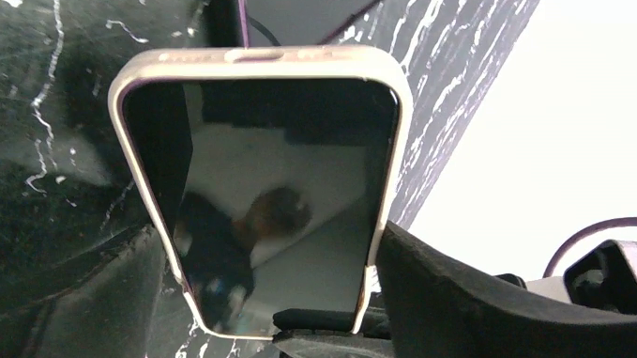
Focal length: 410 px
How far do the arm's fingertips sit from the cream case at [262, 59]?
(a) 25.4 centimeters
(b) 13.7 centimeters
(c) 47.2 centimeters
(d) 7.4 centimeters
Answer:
d
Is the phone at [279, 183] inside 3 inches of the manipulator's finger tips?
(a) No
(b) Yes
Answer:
b
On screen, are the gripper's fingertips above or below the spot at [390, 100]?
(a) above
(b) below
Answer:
b
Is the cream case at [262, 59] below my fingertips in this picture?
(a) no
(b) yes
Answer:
a
